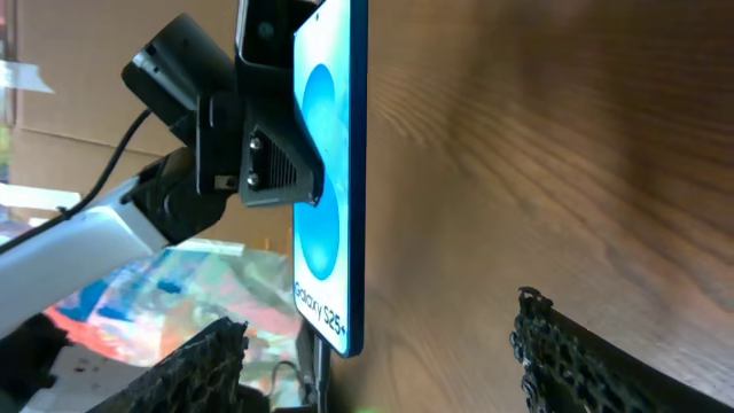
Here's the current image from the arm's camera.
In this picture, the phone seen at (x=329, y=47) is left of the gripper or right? Pretty sure it's left.
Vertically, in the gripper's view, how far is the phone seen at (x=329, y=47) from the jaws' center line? Estimate: 2.6in up.
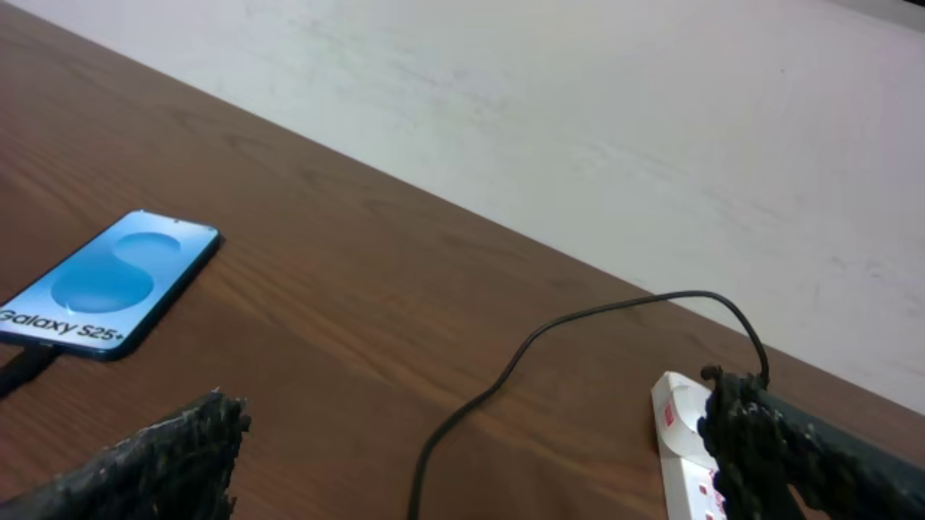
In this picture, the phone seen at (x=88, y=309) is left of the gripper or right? Pretty sure it's left.
